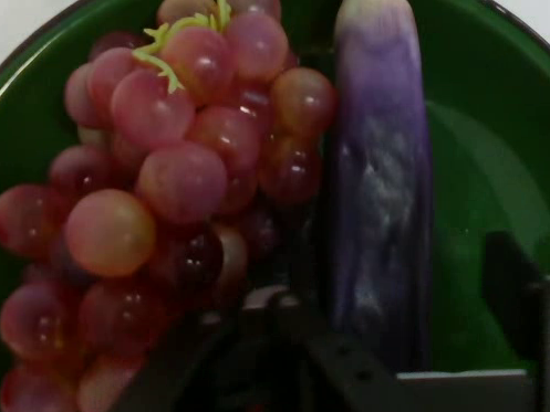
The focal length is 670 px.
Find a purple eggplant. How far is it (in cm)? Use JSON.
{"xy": [380, 181], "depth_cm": 18.6}
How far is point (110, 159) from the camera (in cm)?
19.2
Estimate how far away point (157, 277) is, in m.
0.163
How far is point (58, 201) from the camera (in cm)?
17.8
